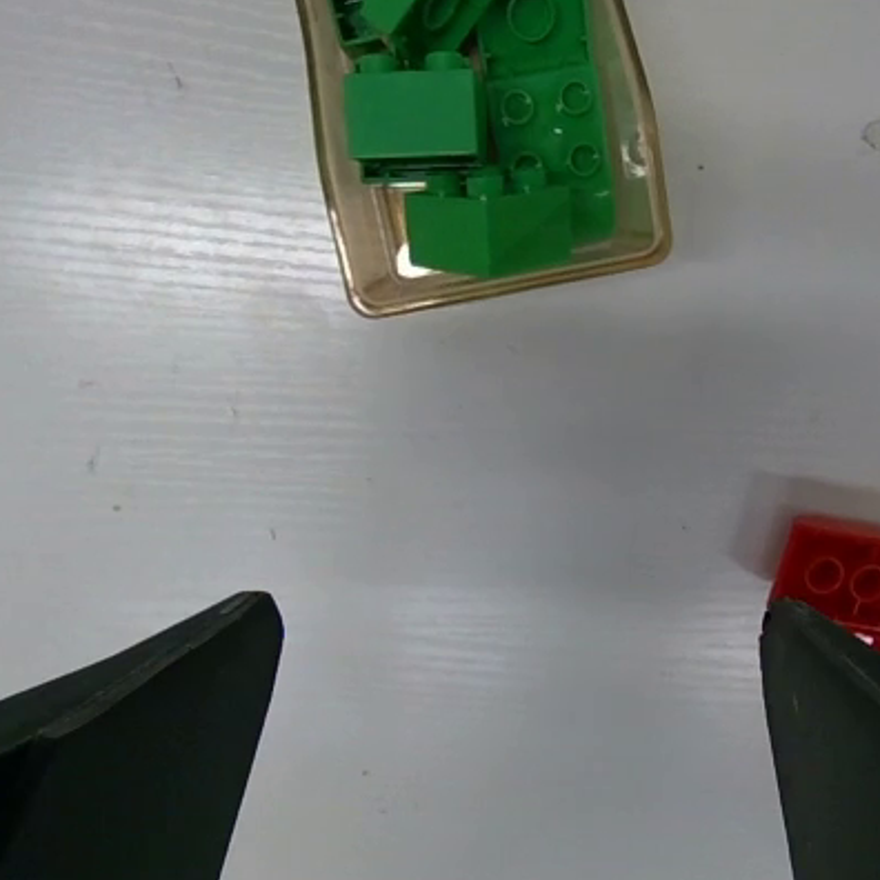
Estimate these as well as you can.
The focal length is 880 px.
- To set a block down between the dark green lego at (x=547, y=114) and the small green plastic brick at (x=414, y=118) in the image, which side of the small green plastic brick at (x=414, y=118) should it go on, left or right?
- Right
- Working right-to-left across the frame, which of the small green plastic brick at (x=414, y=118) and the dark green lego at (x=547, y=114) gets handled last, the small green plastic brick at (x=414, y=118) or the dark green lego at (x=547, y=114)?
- The small green plastic brick
